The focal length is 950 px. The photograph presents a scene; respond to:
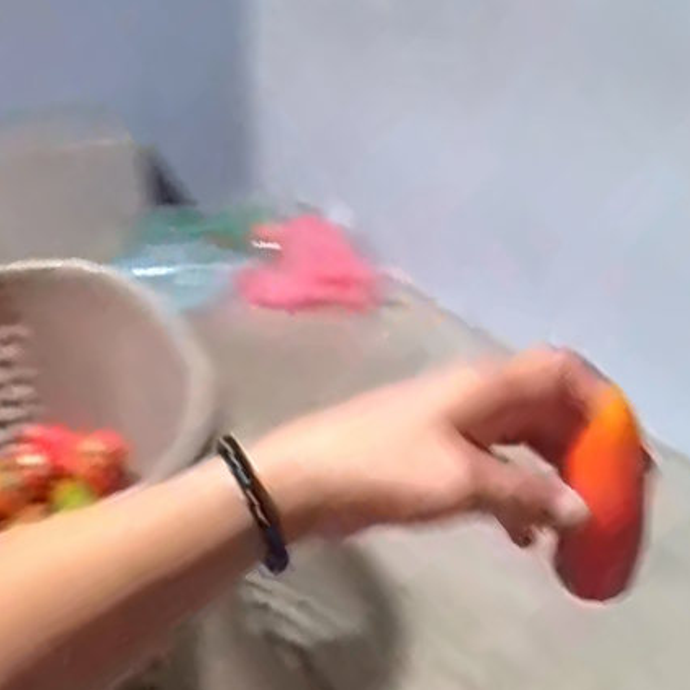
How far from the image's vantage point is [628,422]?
1.169 ft

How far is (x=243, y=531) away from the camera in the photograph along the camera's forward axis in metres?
0.339

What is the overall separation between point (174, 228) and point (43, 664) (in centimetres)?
128.3

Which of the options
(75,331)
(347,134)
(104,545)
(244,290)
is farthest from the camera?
(347,134)

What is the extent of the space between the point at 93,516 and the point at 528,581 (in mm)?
458

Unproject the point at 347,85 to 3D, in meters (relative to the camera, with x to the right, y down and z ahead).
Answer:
(0.004, -0.468, 1.717)

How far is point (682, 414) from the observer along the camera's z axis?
1206 mm

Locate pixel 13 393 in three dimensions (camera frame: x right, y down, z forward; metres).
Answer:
(-0.260, 0.038, 0.738)

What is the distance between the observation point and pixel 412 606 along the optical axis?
0.737 m

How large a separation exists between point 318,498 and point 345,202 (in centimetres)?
144.9

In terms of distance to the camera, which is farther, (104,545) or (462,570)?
(462,570)

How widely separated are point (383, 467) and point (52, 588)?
12.4 cm

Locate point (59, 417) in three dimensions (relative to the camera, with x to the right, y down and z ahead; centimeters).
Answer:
(-23.3, 5.9, 76.6)

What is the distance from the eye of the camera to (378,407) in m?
0.359

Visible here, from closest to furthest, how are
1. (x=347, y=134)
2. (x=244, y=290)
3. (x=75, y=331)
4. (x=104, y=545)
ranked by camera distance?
(x=104, y=545)
(x=75, y=331)
(x=244, y=290)
(x=347, y=134)

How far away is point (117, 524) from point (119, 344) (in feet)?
1.378

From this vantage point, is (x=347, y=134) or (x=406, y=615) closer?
(x=406, y=615)

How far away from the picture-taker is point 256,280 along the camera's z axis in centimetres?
128.4

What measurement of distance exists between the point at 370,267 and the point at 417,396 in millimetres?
892

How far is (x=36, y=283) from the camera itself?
0.691 m

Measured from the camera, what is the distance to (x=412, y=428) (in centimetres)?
35.1

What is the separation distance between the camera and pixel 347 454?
13.66 inches

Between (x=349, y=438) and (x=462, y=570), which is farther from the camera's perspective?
(x=462, y=570)
